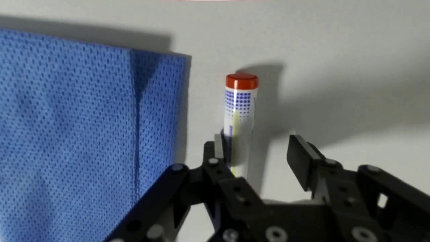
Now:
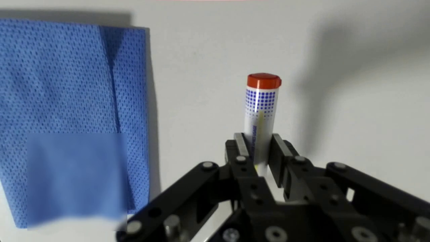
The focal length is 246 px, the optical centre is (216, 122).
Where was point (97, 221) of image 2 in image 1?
out of view
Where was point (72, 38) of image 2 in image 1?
[95, 63]
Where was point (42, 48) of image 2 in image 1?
[57, 70]
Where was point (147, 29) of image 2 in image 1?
[189, 57]
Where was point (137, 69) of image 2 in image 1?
[170, 104]
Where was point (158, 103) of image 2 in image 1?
[188, 144]
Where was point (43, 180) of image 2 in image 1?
[43, 216]
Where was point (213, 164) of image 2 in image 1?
on the gripper
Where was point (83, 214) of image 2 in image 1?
out of view
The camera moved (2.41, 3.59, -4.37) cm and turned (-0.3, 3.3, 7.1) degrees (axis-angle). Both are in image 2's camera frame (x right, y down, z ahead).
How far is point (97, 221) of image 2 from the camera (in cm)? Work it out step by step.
Same point in image 1: out of view, so can't triangulate
Depth ≈ 26.8 cm
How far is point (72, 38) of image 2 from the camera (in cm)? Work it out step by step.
Same point in image 1: (95, 63)
Lens distortion: small
Corrected for the turn = (95, 63) rotated by (0.3, -3.3, -7.1) degrees = (70, 77)
Disparity in y = 77 - 38 = 39 px
Pixels from centre = 77 - 122 = -45 px
Depth = (focal length × move down - pixels from centre × move ahead) / disparity = (246 × 3.59 - (-45) × (-4.37)) / 39 = (883.14 - 196.65) / 39 = 686.49 / 39 = 17.6 cm
